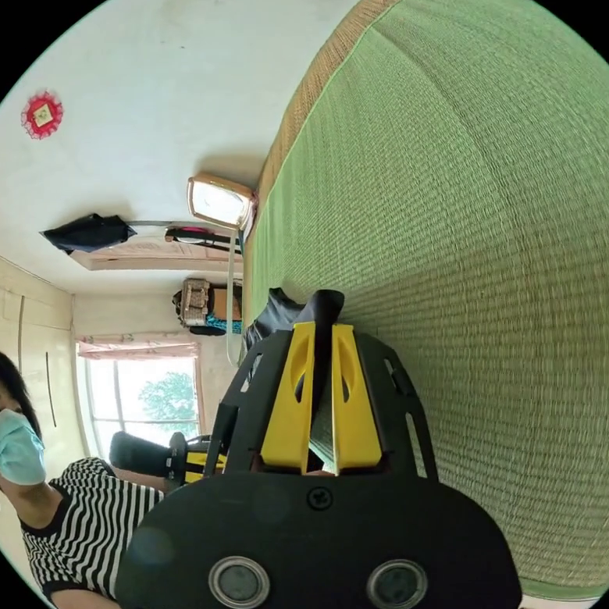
the surface at x=160, y=393 distance from viewpoint - 283.1 cm
depth of the surface at x=440, y=266 - 14.9 cm
real distance the surface at x=346, y=468 to the surface at x=440, y=266 - 15.6 cm
camera range to the surface at x=146, y=390 - 276.1 cm
camera-nearest of the surface at x=202, y=311 and the surface at x=346, y=468 - the surface at x=346, y=468
distance between the surface at x=146, y=190 and the surface at x=146, y=390 - 310.6 cm
range the surface at x=160, y=393 to the surface at x=306, y=133 - 371.0 cm
